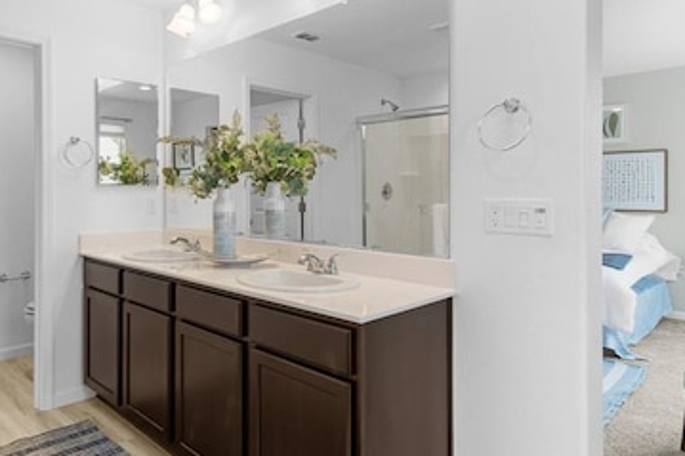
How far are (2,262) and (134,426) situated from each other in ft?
5.75

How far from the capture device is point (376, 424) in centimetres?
152

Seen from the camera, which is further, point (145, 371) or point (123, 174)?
point (123, 174)

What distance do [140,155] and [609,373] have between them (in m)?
3.33

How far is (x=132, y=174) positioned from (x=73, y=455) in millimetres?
1542

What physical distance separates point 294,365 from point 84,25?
2.36 m

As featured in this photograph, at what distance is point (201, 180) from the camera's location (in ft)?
8.28

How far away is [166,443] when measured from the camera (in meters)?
2.21

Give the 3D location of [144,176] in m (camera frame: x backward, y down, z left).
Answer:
(-3.03, -0.32, 1.25)

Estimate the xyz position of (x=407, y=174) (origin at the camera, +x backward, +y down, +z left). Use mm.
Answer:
(-2050, -216, -237)

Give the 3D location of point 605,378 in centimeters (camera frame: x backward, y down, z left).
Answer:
(-362, 94, -163)

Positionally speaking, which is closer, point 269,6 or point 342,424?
point 342,424

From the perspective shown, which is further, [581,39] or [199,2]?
[199,2]

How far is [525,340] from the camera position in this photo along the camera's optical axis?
5.64 feet

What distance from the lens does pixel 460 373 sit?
186cm

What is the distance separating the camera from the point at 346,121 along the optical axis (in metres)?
2.26

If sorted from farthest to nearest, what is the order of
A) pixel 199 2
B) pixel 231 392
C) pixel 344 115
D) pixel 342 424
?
pixel 199 2 > pixel 344 115 > pixel 231 392 > pixel 342 424

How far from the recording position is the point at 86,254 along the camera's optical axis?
2.74 m

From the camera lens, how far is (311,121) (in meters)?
2.39

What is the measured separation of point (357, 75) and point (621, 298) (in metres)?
2.69

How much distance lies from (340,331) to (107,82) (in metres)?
2.25

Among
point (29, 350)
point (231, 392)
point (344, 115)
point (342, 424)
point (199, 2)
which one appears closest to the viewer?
point (342, 424)

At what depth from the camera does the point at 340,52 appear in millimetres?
2239
